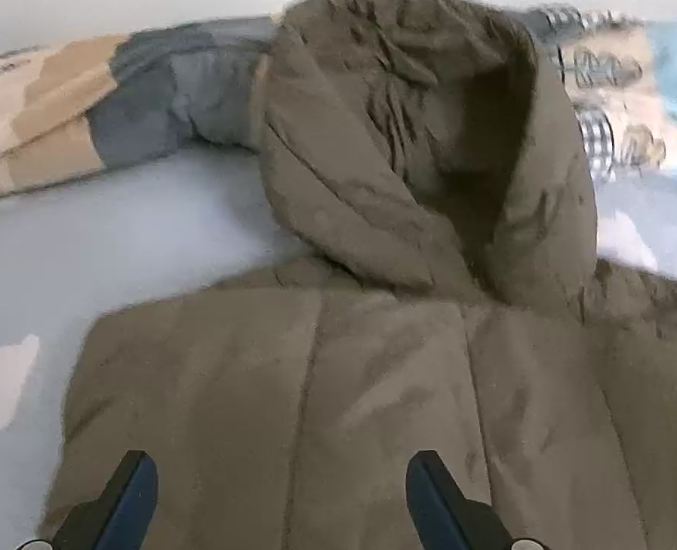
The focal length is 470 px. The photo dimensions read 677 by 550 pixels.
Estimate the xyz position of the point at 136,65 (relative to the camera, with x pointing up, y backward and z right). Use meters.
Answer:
(0.239, -0.441, -0.211)

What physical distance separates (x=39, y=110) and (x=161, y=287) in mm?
288

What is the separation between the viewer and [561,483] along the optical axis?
153mm

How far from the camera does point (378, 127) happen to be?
41.4cm

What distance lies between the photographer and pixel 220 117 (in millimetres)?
484

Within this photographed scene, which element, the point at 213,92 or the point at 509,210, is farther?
the point at 213,92

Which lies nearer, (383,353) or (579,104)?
(383,353)

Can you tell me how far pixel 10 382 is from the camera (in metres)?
0.261

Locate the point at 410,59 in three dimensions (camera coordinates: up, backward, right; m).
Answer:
(0.200, -0.396, 0.070)

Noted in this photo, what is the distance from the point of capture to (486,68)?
37.1cm

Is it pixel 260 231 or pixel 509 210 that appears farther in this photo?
pixel 260 231

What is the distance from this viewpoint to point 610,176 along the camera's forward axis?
1.732ft

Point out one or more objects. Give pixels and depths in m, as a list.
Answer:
- olive-brown puffy hooded jacket [362,422]: 0.171 m

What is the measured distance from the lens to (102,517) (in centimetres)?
7.1

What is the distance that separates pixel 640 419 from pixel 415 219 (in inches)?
7.97

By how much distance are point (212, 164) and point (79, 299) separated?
0.241 m

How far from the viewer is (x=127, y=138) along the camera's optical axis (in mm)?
463

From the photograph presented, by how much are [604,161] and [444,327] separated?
43.9cm
